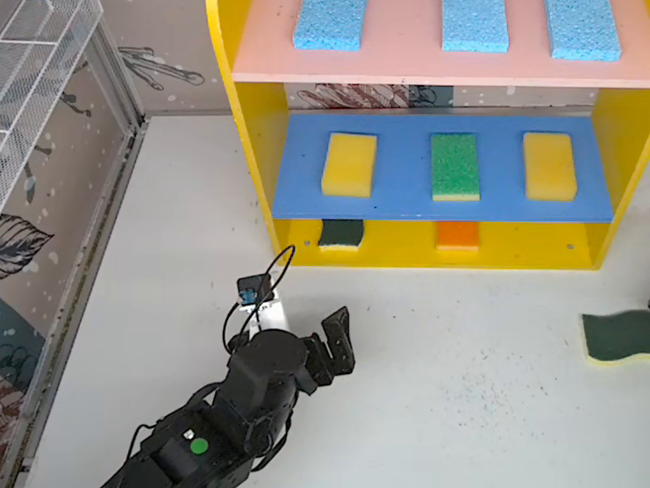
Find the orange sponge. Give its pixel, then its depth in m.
(452, 235), 1.025 m
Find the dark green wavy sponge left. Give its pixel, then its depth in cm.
(334, 231), 102.7 cm
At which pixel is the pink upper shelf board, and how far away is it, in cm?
(403, 44), 74.0 cm
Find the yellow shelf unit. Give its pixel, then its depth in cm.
(438, 128), 99.9 cm
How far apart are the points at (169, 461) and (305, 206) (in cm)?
40.4
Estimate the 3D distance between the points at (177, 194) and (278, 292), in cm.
47.1
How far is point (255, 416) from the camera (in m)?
0.603
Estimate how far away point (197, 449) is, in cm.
57.2
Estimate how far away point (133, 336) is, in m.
0.963
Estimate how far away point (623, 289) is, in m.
0.987
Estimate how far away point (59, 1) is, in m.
0.940
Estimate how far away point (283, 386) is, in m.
0.598
